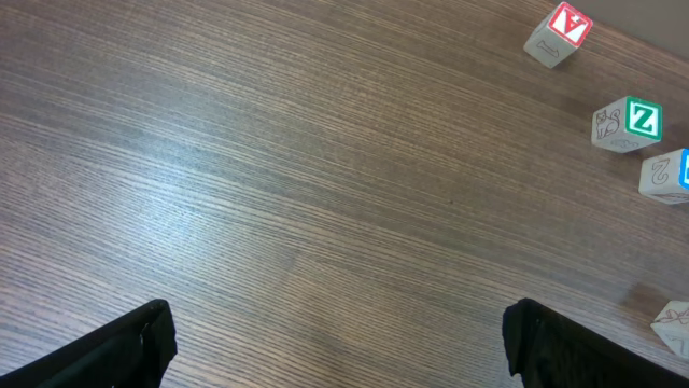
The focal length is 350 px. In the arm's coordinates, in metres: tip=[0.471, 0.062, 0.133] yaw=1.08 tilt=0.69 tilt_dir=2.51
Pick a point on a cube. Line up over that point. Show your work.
Cube: pixel (556, 39)
Going straight down, the gripper lands at: (319, 292)
Error right in the image ≈ 0.175 m
Error up in the image ≈ 0.190 m
Image right, in the arm's axes = (cos(yaw), sin(yaw)) = (cos(1.08), sin(1.08)) = (0.471, 0.882)
Image up, in the arm's axes = (-sin(yaw), cos(yaw)) = (-0.882, 0.471)
Move = error right · image right + error up · image up = 0.175 · (0.471, 0.882) + 0.190 · (-0.882, 0.471) = (-0.085, 0.244) m
Target = tip + move = (0.471, 0.062) + (-0.085, 0.244) = (0.386, 0.306) m
Distance to move = √((-0.085)² + 0.244²) = 0.258 m
Lined up before the move (within 0.02 m)? 0.258 ≥ 0.02, so no
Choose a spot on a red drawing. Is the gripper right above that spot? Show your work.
Red drawing: pixel (571, 23)
Going straight down, the gripper lands at: (319, 292)
Error right in the image ≈ 0.185 m
Error up in the image ≈ 0.201 m
Image right, in the arm's axes = (cos(yaw), sin(yaw)) = (cos(1.08), sin(1.08)) = (0.471, 0.882)
Image up, in the arm's axes = (-sin(yaw), cos(yaw)) = (-0.882, 0.471)
Move = error right · image right + error up · image up = 0.185 · (0.471, 0.882) + 0.201 · (-0.882, 0.471) = (-0.090, 0.258) m
Target = tip + move = (0.471, 0.062) + (-0.090, 0.258) = (0.381, 0.320) m
Distance to move = √((-0.090)² + 0.258²) = 0.273 m
Lined up (within 0.02 m)? 0.273 ≥ 0.02, so no
